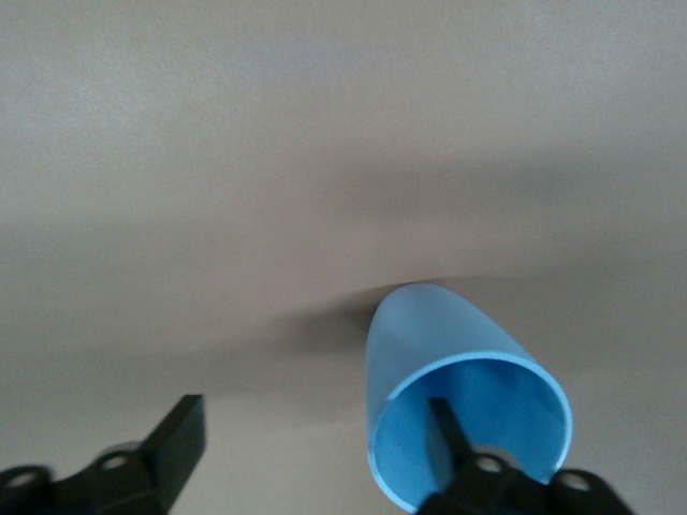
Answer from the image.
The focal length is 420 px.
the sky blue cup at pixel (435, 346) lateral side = right
